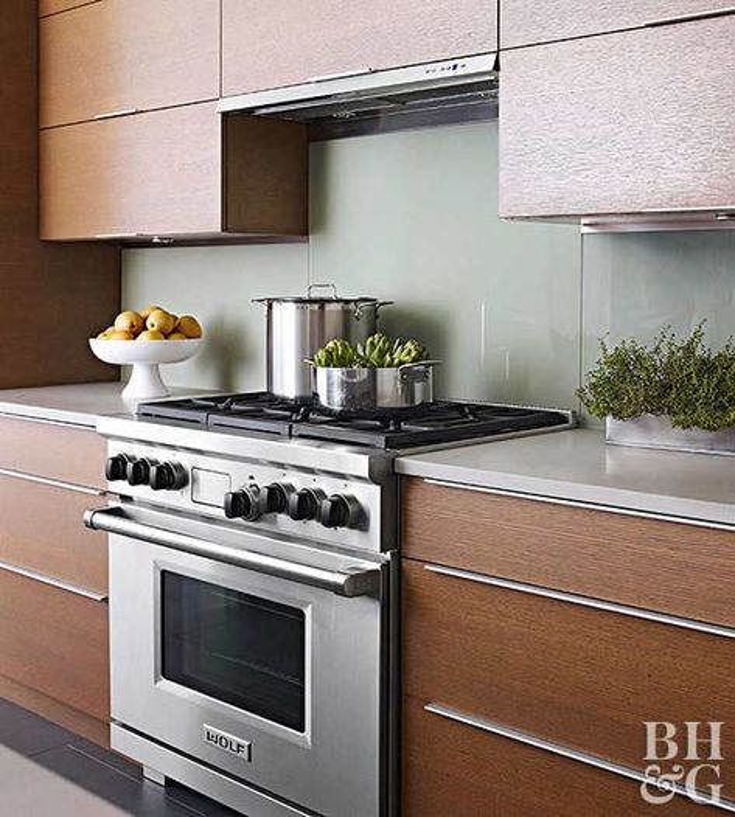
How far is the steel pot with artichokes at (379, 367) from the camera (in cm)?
265.6
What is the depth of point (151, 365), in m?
3.375
